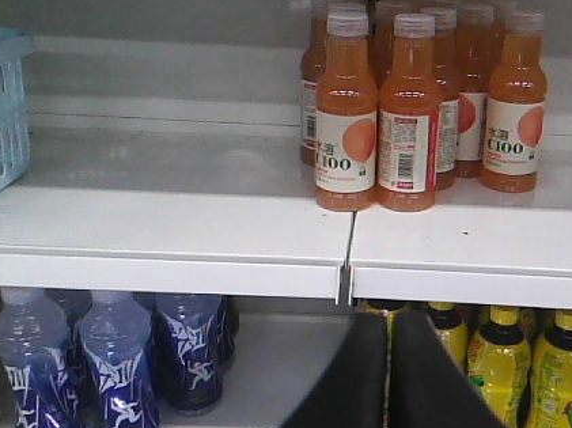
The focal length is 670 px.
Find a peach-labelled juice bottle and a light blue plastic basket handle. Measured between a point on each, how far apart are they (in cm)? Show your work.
Peach-labelled juice bottle: pixel (410, 95), depth: about 66.1 cm
Light blue plastic basket handle: pixel (15, 48), depth: about 67.8 cm
Difference in the image plane: about 39.6 cm
Depth difference = 67.8 - 66.1 = 1.7 cm
Straight-line distance = sqrt(difference in the image plane^2 + depth difference^2) = sqrt(39.6^2 + 1.7^2) = 39.6 cm
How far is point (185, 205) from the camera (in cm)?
69.8
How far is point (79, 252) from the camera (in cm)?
60.0
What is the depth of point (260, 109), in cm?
89.9
